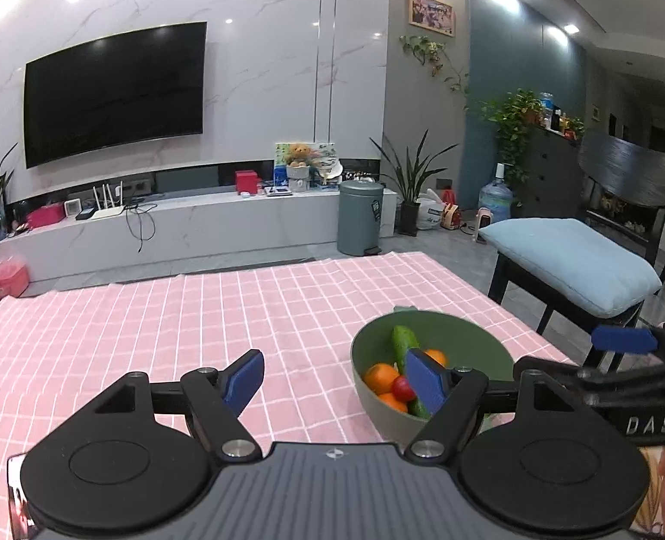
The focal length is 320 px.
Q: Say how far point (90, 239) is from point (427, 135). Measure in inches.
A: The distance separating point (90, 239) and point (427, 135) is roughly 92.5 in.
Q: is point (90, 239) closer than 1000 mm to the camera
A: No.
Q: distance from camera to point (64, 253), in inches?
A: In camera coordinates, point (64, 253) has a depth of 54.0 in.
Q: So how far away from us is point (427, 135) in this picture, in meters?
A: The camera is separated from point (427, 135) by 2.194 m.
